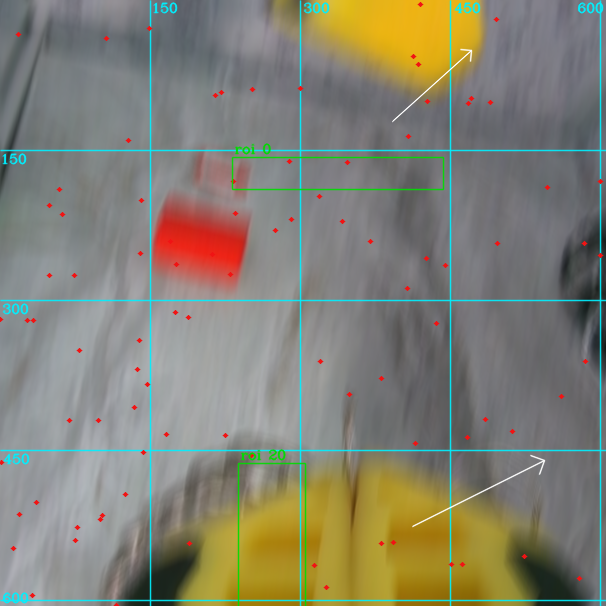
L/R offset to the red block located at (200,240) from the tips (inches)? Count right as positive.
-3.9
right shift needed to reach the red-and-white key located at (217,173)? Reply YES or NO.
NO
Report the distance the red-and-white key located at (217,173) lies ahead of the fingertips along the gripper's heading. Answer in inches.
14.3
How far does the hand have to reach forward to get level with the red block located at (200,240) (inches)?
9.7
